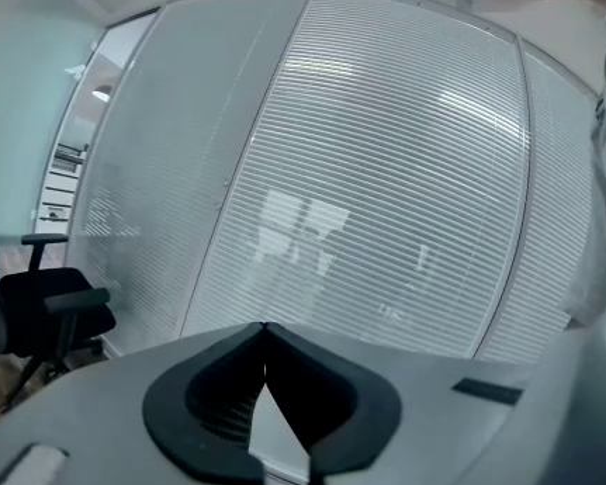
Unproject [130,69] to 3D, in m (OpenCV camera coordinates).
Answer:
(-1.108, -1.163, 0.843)

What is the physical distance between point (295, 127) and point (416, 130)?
1.430ft

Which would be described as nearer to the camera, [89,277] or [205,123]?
[205,123]

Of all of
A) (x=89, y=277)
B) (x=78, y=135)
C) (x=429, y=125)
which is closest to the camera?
(x=429, y=125)

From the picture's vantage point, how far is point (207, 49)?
0.77 meters

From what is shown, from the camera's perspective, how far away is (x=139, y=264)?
33.48 inches

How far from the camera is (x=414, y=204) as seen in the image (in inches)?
26.80

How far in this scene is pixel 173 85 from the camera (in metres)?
0.80

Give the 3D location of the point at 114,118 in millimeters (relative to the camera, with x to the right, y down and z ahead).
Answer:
(-1148, -769, 861)

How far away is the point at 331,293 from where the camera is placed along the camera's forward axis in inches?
28.58

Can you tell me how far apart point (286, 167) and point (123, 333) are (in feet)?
4.05

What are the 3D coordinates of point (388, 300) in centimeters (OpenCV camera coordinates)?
(28.4, 19.0, 69.8)

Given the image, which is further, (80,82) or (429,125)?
(80,82)

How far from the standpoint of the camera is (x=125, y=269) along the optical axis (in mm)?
867

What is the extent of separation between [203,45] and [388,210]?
1232 mm

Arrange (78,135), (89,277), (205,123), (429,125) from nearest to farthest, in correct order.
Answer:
(429,125), (205,123), (89,277), (78,135)

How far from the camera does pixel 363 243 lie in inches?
27.86

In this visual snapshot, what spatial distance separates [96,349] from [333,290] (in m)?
1.39

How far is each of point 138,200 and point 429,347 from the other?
138.1 cm

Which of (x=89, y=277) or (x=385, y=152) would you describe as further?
(x=89, y=277)

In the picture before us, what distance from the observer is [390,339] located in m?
0.70

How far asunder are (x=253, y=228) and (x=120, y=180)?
33.74 inches

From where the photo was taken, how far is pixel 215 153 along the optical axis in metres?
0.78
